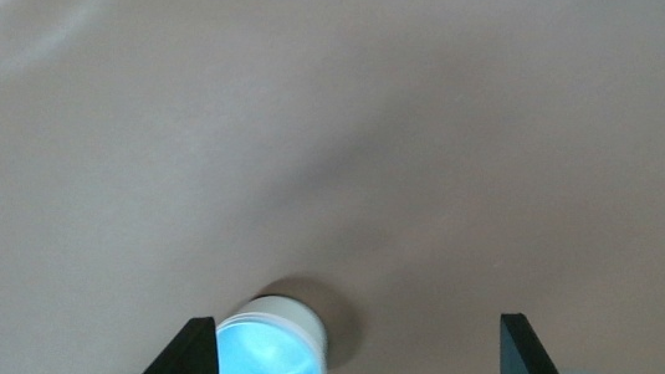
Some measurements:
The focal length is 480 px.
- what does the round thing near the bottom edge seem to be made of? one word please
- plastic
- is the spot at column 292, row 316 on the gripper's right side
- No.
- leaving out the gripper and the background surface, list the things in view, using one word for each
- container
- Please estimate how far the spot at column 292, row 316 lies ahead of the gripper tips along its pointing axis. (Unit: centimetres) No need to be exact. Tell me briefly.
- Around 26 cm to go.
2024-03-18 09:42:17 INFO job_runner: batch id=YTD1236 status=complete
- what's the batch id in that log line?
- the batch id is YTD1236.
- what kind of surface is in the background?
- it's a plain, smooth greyish-beige surface with soft shadows on it.
